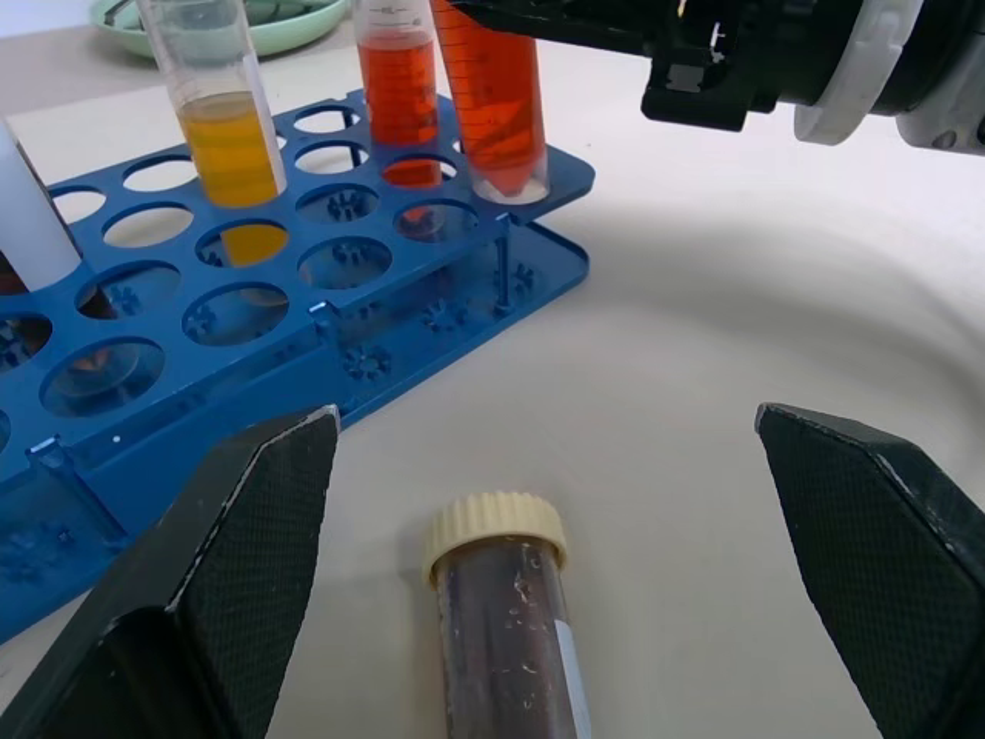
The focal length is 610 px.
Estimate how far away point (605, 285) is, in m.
0.246
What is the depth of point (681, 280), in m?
0.247
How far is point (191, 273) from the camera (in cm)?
18.1
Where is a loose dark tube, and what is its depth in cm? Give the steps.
Pixel: (502, 624)
Edges: (440, 628), (565, 611)
Size in the image = √((565 − 440)² + (628 − 611)²) = 126 px
Physical size ≈ 2.7 cm
Distance = focal length × physical size / size in the image = 610 × 2.7 / 126 = 13.1 cm
